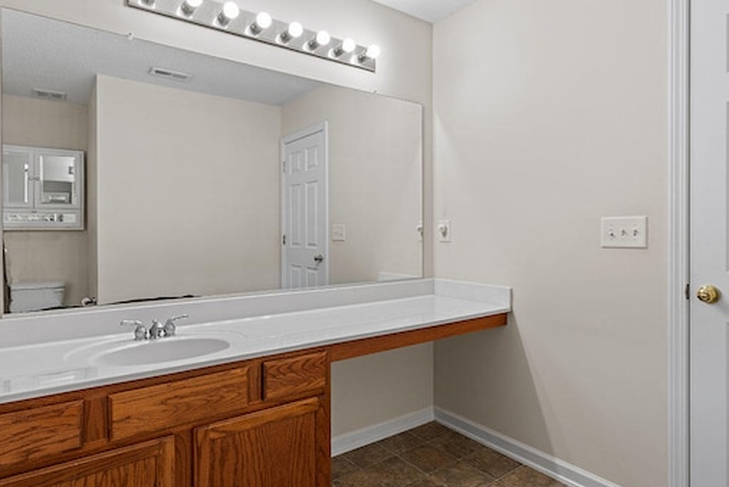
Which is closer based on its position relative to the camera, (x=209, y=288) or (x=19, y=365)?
(x=19, y=365)

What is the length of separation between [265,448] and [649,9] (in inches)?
84.0

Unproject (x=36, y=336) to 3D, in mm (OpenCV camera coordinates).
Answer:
(-1129, 321, 1622)

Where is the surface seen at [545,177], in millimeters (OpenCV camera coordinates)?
(836, -306, 2158)

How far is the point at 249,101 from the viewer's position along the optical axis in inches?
83.2

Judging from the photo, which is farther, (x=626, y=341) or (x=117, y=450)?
(x=626, y=341)

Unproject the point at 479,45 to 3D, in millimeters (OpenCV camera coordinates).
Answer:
(605, -1044, 2448)

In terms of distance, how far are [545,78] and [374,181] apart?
0.98 meters

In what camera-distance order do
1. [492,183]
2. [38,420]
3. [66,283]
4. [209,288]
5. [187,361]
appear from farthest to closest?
[492,183] > [209,288] > [66,283] > [187,361] > [38,420]

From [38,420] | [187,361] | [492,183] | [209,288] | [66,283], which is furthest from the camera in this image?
[492,183]

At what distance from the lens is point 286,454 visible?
5.33 ft

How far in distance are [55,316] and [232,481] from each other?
851 mm

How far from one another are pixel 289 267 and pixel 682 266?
5.29 ft

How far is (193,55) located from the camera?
1.93 m

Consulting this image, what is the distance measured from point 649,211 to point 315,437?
1513 mm

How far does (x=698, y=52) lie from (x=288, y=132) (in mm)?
1650

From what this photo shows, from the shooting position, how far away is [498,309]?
2.34m

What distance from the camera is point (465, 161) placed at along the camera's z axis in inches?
100

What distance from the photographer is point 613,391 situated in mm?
1947

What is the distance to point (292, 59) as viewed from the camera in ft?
7.18

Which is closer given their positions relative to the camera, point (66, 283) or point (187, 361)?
point (187, 361)

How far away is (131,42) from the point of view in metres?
1.79

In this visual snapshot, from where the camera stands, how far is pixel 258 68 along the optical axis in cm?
209
